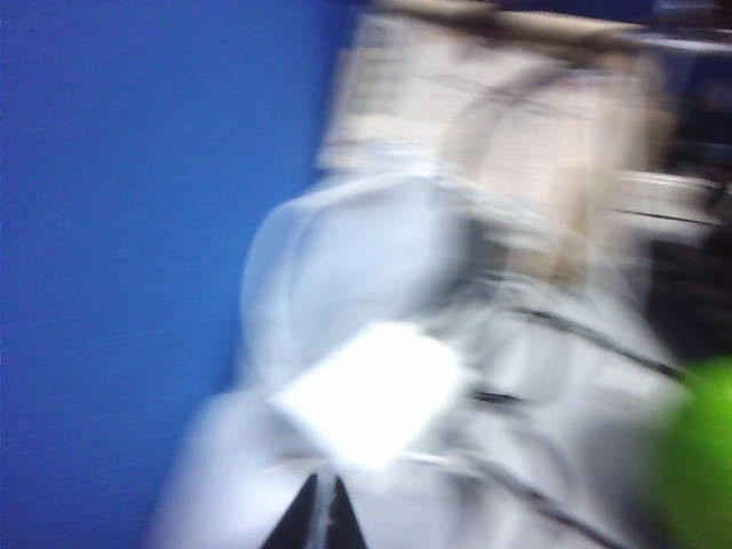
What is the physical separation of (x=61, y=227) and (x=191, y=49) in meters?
0.08

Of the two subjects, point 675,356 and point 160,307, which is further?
point 675,356

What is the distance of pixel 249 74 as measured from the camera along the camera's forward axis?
227 mm

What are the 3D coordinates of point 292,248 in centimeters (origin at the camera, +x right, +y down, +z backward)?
(-4.6, -1.5, -28.7)

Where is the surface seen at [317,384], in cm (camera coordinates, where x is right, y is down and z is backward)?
(-2.4, 4.6, -21.6)

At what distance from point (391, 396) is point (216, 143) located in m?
0.12

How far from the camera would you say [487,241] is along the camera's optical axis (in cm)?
29.0

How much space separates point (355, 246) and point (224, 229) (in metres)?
0.09

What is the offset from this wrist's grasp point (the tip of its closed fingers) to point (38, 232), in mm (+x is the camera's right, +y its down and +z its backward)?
(-73, -48, -32)

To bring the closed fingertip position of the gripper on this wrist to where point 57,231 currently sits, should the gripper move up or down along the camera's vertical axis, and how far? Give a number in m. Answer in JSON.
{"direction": "up", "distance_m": 0.049}

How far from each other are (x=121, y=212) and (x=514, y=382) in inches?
8.11

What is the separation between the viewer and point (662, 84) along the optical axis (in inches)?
11.61

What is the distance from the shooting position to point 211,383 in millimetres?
220

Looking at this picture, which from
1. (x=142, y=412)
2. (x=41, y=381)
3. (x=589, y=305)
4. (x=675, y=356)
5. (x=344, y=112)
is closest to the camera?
(x=41, y=381)

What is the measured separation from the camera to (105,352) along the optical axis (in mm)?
156

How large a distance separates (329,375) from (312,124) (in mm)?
161

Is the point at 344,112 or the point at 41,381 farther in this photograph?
the point at 344,112

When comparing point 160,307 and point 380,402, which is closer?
point 160,307

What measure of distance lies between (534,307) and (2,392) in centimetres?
27.2

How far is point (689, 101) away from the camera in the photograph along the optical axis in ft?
1.24

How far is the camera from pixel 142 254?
0.17m

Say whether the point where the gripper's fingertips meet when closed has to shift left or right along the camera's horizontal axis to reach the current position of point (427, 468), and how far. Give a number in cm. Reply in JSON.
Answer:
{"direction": "right", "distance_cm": 3.2}

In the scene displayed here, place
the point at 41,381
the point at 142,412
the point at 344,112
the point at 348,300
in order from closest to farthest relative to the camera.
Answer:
1. the point at 41,381
2. the point at 142,412
3. the point at 348,300
4. the point at 344,112

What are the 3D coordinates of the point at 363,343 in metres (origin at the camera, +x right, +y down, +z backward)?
(-0.006, 0.031, -0.239)

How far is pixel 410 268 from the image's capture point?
0.905 ft

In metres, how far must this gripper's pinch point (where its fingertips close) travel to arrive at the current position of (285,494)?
0.10

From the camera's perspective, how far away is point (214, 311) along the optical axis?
218 mm
